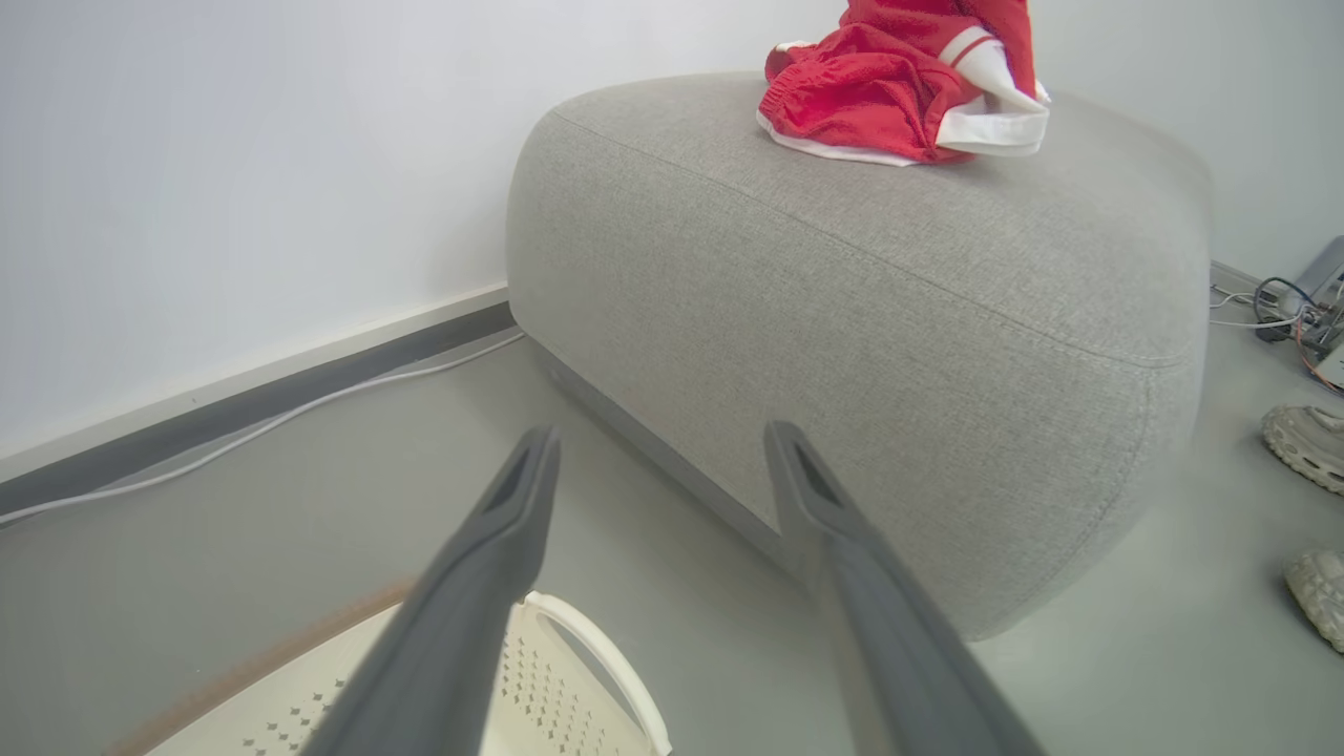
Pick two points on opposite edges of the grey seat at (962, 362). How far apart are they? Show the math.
Physical size: about 53.2 cm
Opposite edges: (526, 330), (1199, 380)
Size in the image = sqrt((1199 - 526)^2 + (380 - 330)^2) = 675 px
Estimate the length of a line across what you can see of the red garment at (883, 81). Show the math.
Physical size: about 16.7 cm
Opposite edges: (770, 81), (1034, 81)
Size in the image = 1034 - 770 = 264 px
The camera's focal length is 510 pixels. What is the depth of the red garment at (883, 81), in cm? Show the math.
Depth = focal length * physical size / size in the image = 510 * 16.7 / 264 = 32.3 cm
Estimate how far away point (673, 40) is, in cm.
69.9
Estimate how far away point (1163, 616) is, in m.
0.53
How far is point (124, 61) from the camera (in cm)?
34.7
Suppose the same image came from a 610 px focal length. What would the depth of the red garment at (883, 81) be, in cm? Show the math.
Depth = focal length * physical size / size in the image = 610 * 16.7 / 264 = 38.6 cm
